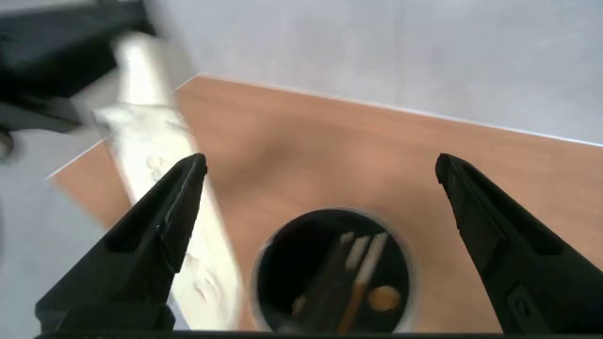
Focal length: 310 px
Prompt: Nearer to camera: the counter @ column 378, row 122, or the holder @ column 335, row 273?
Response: The holder.

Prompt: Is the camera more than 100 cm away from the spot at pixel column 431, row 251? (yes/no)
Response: No.

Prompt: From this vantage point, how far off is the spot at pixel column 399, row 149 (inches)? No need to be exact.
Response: 26 in.

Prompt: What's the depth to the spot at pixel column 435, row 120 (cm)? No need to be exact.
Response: 67 cm.

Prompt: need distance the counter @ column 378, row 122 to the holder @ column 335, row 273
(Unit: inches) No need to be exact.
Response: 20 in.

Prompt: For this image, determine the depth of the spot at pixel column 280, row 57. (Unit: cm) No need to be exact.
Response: 83 cm.

